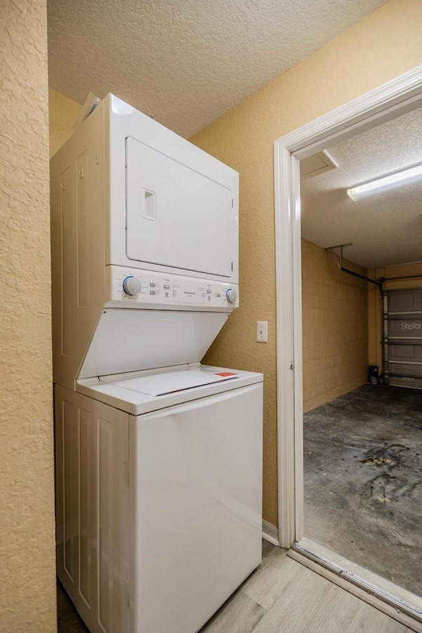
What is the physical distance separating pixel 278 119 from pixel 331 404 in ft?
13.6

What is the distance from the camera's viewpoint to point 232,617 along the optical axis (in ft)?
3.79

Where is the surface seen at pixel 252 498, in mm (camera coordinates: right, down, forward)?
(193, 846, 1330)

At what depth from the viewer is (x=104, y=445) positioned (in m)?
1.00

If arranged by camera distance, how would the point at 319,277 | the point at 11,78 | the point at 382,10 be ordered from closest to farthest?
the point at 11,78 < the point at 382,10 < the point at 319,277

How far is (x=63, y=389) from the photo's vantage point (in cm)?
124

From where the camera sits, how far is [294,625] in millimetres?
1119

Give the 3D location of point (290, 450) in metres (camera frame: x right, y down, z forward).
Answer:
(0.42, 0.71, 1.53)

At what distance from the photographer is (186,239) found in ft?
4.05

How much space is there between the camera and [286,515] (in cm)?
152

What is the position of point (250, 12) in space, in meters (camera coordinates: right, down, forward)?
(0.17, -1.31, 1.31)

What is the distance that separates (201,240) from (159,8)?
39.0 inches

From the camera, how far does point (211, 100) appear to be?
179 cm

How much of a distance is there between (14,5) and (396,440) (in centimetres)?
404

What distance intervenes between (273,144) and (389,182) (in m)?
1.66

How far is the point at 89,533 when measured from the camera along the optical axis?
1.08 m

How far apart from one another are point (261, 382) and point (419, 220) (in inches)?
138

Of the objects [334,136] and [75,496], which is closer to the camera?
[75,496]

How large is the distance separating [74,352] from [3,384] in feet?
1.47

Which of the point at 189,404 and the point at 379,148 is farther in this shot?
the point at 379,148

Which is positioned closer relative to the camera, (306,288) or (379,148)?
(379,148)

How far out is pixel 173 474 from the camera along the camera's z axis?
99 cm

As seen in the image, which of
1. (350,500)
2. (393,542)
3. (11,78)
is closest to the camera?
(11,78)
